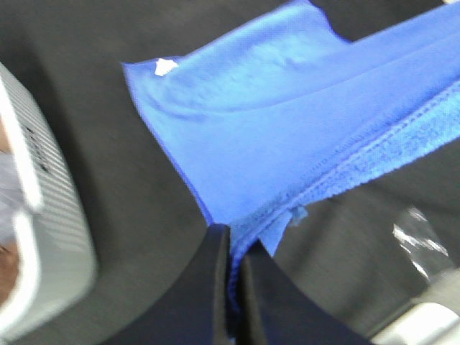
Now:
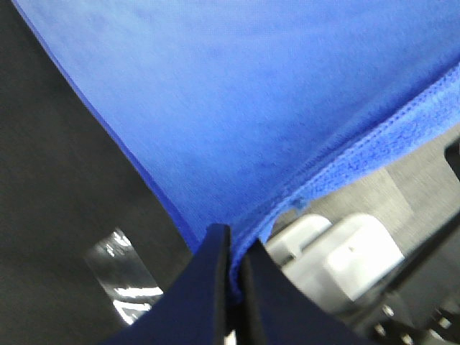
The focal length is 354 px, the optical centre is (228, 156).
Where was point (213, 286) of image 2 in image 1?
on the gripper
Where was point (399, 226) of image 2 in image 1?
out of view
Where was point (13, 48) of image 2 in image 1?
[165, 182]
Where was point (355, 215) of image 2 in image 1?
out of view
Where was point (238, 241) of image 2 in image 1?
on the gripper
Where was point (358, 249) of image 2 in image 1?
out of view
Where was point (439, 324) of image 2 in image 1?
out of view
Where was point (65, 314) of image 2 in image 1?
out of view
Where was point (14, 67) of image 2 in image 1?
[166, 197]
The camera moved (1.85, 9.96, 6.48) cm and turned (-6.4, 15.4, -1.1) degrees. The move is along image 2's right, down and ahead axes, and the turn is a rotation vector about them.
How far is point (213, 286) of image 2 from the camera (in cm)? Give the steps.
Match in image 1: it moves with the camera, so can't triangulate
Depth ≈ 7.9 cm
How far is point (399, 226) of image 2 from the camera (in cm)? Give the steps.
Match in image 1: out of view, so can't triangulate
Depth ≈ 110.7 cm
